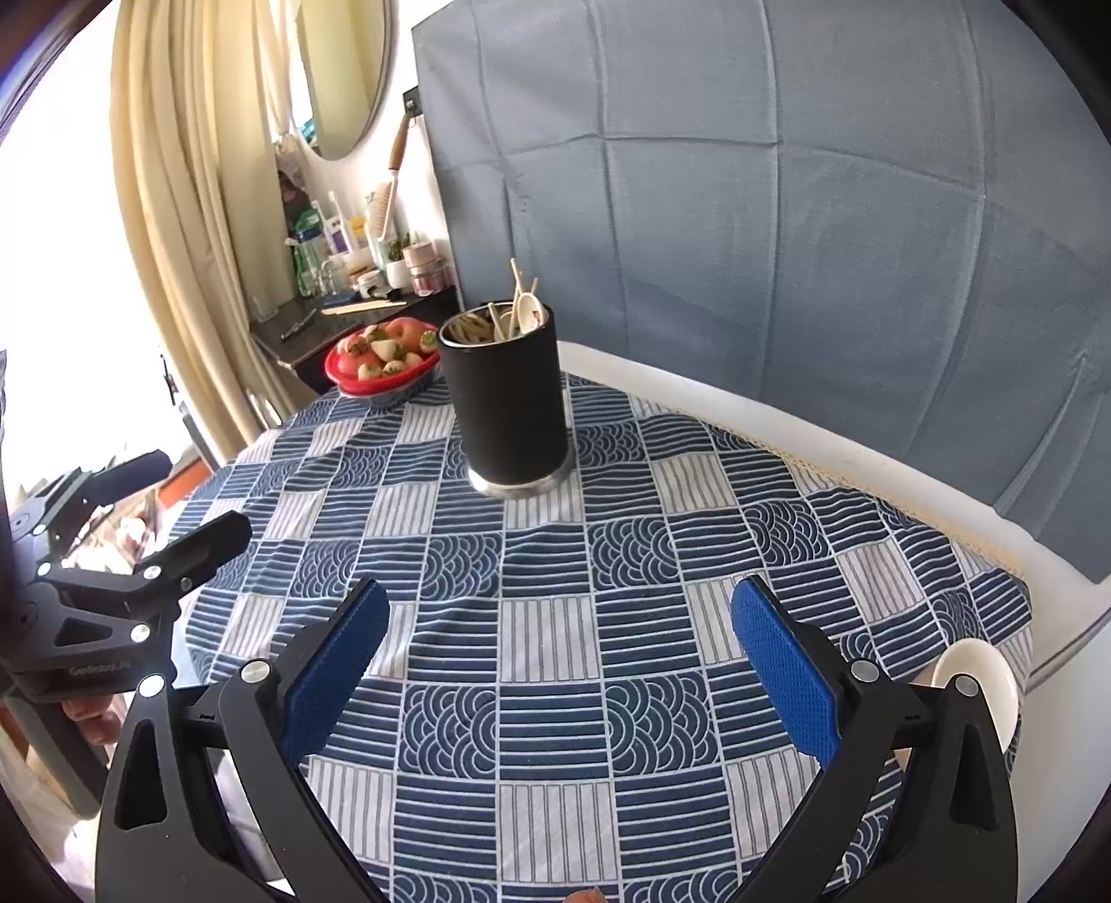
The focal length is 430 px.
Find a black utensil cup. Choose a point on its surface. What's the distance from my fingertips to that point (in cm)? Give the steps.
Where the fingertips would meet: pixel (557, 579), depth ≈ 12.9 cm
Black utensil cup: pixel (507, 393), depth ≈ 35.4 cm
Forward = object depth − fingertip depth = 35.4 − 12.9 = 22.5 cm
Right of the fingertips ≈ -4.0 cm
Down from the fingertips ≈ -9.4 cm
Total distance = √(forward² + right² + down²) = √(22.5² + (-4.0)² + (-9.4)²) = 24.7 cm
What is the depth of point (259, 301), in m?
0.929
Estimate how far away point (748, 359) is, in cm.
45.4
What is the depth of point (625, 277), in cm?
50.6
